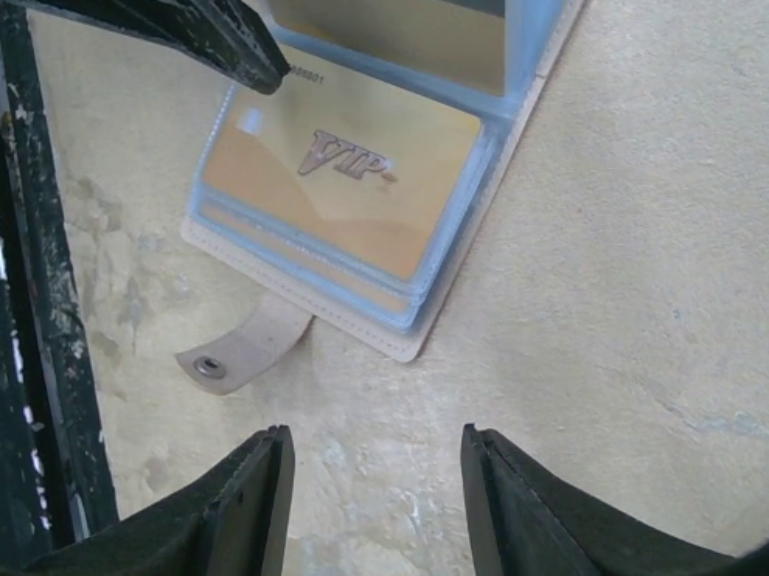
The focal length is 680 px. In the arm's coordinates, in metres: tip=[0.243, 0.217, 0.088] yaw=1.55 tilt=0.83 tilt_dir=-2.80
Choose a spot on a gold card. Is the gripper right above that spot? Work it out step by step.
Gold card: pixel (339, 152)
Spot straight below the gripper: (465, 407)
Offset right in the image ~ -0.037 m
Offset up in the image ~ 0.083 m
Image right, in the arm's axes = (cos(yaw), sin(yaw)) = (cos(1.55), sin(1.55)) = (0.021, 1.000)
Image up, in the arm's axes = (-sin(yaw), cos(yaw)) = (-1.000, 0.021)
Move = offset right * image right + offset up * image up = -0.037 * (0.021, 1.000) + 0.083 * (-1.000, 0.021) = (-0.084, -0.035) m
New position = tip + move = (0.243, 0.217) + (-0.084, -0.035) = (0.159, 0.182) m
Length of the move = sqrt((-0.084)**2 + (-0.035)**2) = 0.091 m
Lined up (within 0.02 m)? 0.091 >= 0.02, so no
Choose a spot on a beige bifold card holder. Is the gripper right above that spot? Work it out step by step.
Beige bifold card holder: pixel (417, 2)
Spot straight below the gripper: (465, 407)
Offset right in the image ~ -0.004 m
Offset up in the image ~ 0.120 m
Image right, in the arm's axes = (cos(yaw), sin(yaw)) = (cos(1.55), sin(1.55)) = (0.021, 1.000)
Image up, in the arm's axes = (-sin(yaw), cos(yaw)) = (-1.000, 0.021)
Move = offset right * image right + offset up * image up = -0.004 * (0.021, 1.000) + 0.120 * (-1.000, 0.021) = (-0.120, -0.001) m
New position = tip + move = (0.243, 0.217) + (-0.120, -0.001) = (0.123, 0.216) m
Length of the move = sqrt((-0.120)**2 + (-0.001)**2) = 0.120 m
Lined up (within 0.02 m)? 0.120 >= 0.02, so no
